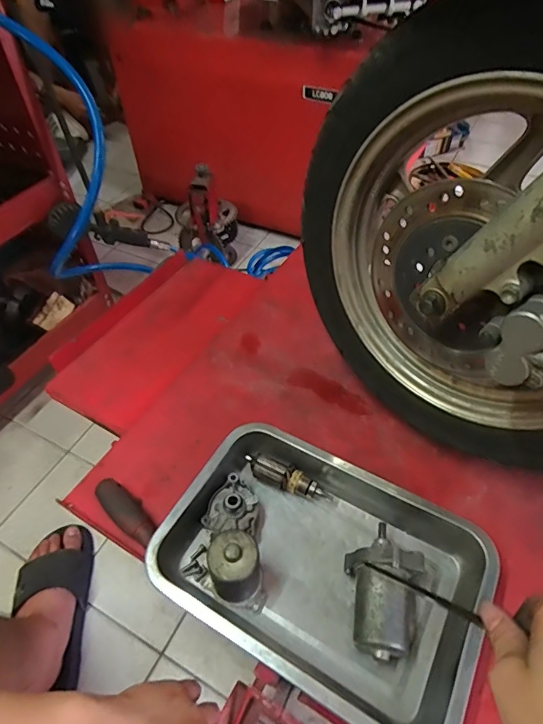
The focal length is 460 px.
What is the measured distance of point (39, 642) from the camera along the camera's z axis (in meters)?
0.632

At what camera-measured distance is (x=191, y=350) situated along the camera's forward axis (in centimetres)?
69.9

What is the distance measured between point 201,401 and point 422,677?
39.6 centimetres

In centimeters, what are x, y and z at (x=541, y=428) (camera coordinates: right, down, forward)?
(26.1, 6.4, 44.0)

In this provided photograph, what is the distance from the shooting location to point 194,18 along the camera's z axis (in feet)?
3.887

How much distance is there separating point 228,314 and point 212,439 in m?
0.239

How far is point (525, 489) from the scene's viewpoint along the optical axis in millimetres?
538

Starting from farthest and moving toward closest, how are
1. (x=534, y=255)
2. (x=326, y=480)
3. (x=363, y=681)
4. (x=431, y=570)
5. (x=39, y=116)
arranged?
1. (x=39, y=116)
2. (x=326, y=480)
3. (x=431, y=570)
4. (x=363, y=681)
5. (x=534, y=255)

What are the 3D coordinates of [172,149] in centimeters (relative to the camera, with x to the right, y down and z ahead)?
(-35.1, -75.0, 160.9)

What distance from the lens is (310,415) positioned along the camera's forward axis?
61.0 cm

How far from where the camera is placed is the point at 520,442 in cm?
46.0

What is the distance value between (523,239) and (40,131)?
893 mm

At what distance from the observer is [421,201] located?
404 mm

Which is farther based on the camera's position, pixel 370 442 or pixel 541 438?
pixel 370 442

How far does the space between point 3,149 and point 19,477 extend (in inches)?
28.22

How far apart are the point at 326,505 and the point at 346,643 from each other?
0.139 meters

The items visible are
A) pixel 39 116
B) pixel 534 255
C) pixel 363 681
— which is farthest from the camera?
pixel 39 116

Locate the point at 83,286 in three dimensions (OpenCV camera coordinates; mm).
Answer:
(-451, -181, 1095)

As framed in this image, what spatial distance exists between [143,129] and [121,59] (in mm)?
267

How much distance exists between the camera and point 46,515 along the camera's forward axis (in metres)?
0.868

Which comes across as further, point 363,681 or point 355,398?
point 355,398

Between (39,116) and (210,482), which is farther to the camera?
(39,116)

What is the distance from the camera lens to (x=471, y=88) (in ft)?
1.159
